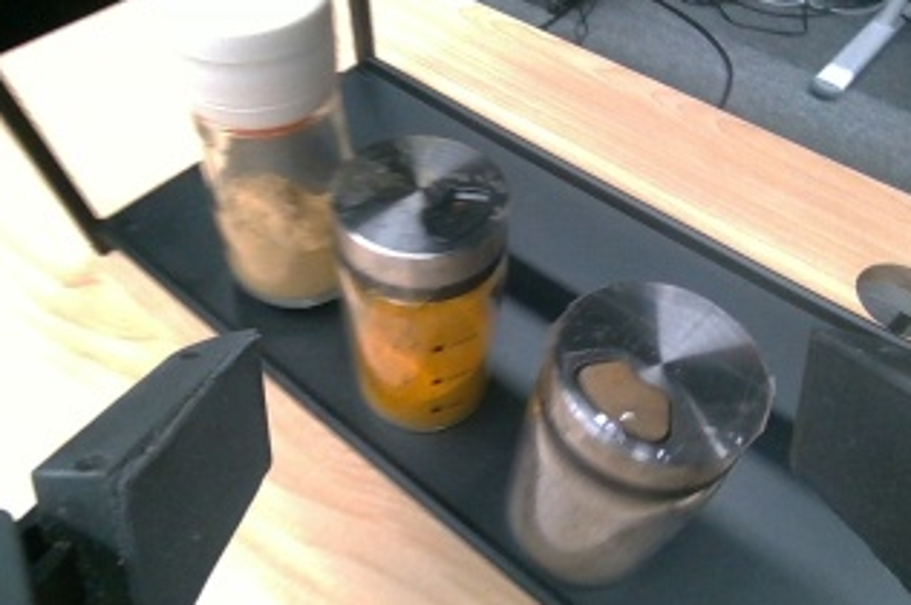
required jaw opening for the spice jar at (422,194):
5.0 centimeters
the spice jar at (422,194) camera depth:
18.8 centimeters
